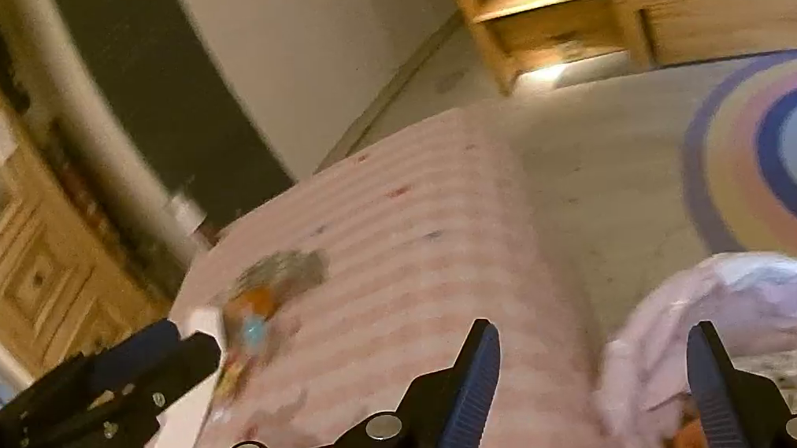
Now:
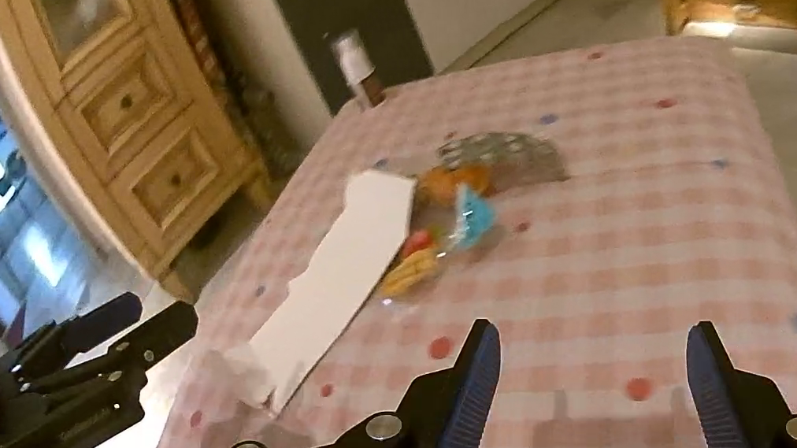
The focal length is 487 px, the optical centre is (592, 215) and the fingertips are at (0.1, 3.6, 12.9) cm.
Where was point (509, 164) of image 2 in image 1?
[281, 281]
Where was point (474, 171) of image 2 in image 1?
[258, 293]
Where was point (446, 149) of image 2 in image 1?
[239, 279]
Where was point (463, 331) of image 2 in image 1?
[261, 420]
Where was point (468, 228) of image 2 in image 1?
[253, 343]
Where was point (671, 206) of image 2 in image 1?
[391, 284]
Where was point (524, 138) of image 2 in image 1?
[292, 255]
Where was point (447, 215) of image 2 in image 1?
[241, 334]
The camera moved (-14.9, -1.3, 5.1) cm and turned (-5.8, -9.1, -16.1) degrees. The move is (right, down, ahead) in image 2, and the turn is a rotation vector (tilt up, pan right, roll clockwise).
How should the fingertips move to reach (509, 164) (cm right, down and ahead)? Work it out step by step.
Match in image 1: (281, 281)
Lens distortion: too large to triangulate
Depth by eye ≈ 34.7 cm
Right of the camera = (x - centre x) × depth / focal length = (509 - 592) × 34.7 / 487 = -5.9 cm
Down from the camera = (y - centre y) × depth / focal length = (164 - 215) × 34.7 / 487 = -3.6 cm
From the fingertips = (right, down, depth) - fingertips = (-5.9, -3.6, 34.7) - (0.1, 3.6, 12.9) = (-6.0, -7.2, 21.8) cm
If I closed now, would that point be between the fingertips? no
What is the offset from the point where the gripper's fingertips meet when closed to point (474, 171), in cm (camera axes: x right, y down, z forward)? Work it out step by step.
Match in image 1: (258, 293)
Lens distortion: too large to triangulate
Depth by eye ≈ 33.3 cm
Right of the camera ≈ -8.3 cm
Down from the camera ≈ -3.0 cm
From the fingertips = (right, down, depth) - fingertips = (-8.3, -3.0, 33.3) - (0.1, 3.6, 12.9) = (-8.4, -6.6, 20.4) cm
If I closed now, would that point be between the fingertips? no
